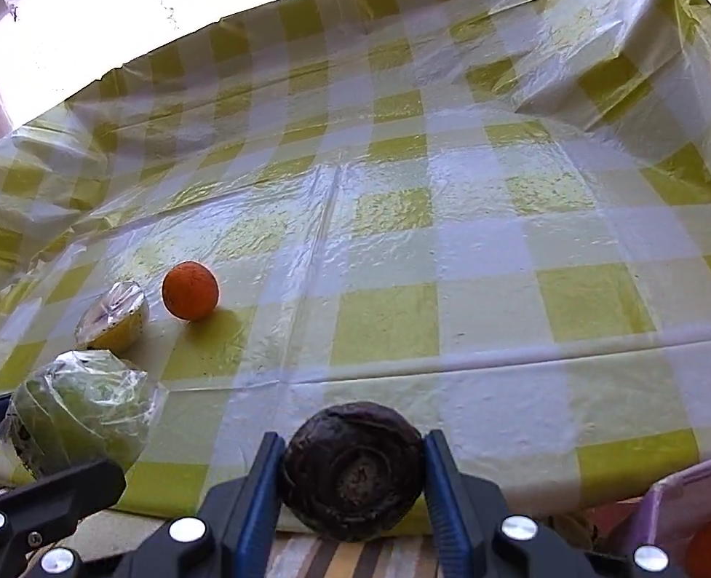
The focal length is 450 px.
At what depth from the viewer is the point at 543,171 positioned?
0.321m

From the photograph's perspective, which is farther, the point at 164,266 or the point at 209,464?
the point at 164,266

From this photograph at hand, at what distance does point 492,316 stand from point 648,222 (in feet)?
0.452

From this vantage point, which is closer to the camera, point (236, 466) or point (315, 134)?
point (236, 466)

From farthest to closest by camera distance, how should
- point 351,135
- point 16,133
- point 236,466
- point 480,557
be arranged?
point 16,133, point 351,135, point 236,466, point 480,557

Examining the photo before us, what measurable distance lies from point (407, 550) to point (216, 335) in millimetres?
176

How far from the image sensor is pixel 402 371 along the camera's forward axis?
21.5 centimetres

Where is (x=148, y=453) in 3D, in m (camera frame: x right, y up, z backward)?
(-0.114, -0.088, -0.216)

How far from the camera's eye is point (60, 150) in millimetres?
569

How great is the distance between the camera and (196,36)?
1.939 ft

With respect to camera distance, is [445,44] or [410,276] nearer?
[410,276]

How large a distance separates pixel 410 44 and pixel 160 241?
0.400m

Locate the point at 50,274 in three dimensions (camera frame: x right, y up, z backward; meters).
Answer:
(-0.357, 0.027, -0.439)

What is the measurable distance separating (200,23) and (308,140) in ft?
1.140

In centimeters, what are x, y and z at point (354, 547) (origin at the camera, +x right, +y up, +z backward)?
(-0.1, -10.8, -16.7)

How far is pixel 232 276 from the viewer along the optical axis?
318mm

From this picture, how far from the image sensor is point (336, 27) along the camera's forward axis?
571 millimetres

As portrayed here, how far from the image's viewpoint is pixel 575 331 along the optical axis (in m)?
0.204

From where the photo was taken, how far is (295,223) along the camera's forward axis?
13.80 inches

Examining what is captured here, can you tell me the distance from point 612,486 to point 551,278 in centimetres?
12.3

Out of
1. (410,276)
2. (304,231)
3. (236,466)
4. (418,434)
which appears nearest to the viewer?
(418,434)

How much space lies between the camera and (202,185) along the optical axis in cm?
47.8

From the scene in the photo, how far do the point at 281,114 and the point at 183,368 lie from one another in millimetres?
407
